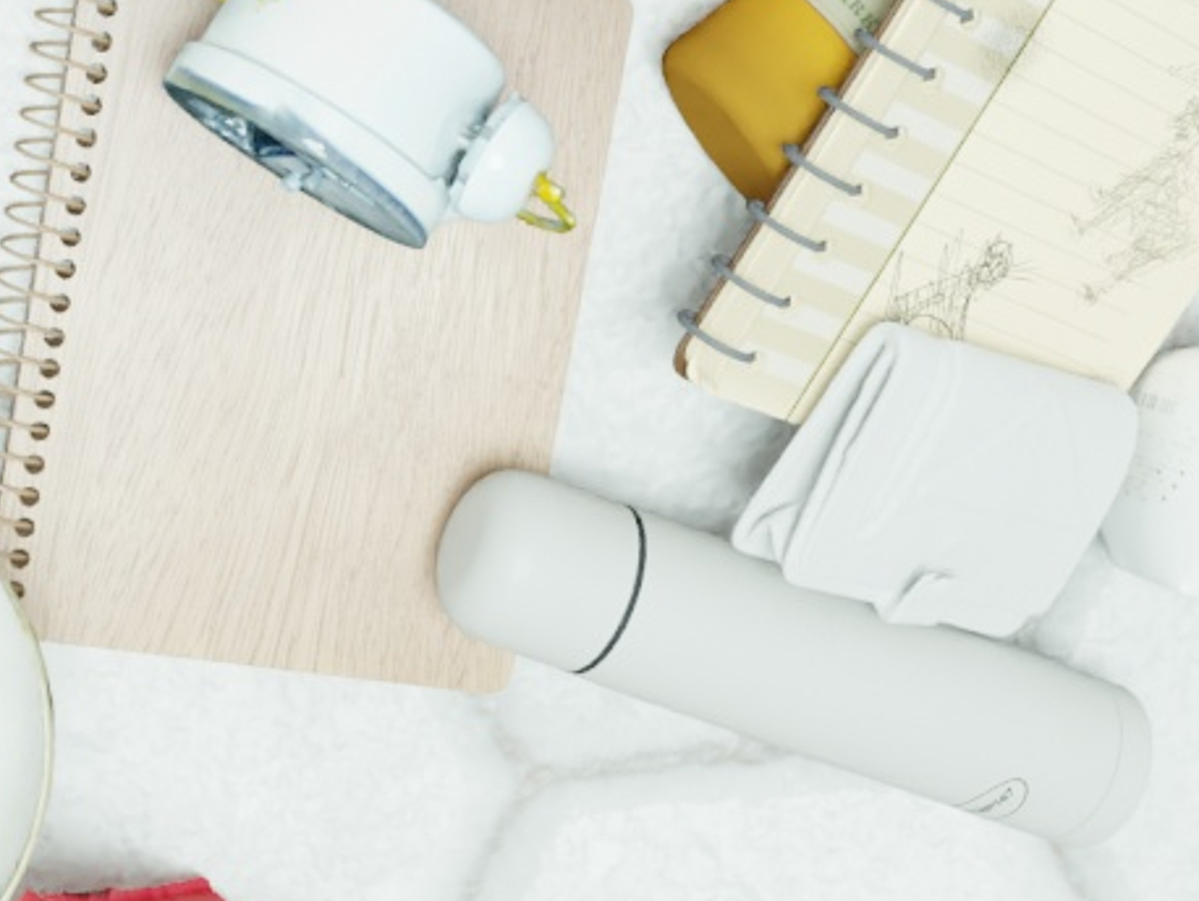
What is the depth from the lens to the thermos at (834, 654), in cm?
70.5
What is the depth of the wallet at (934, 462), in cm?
67.9
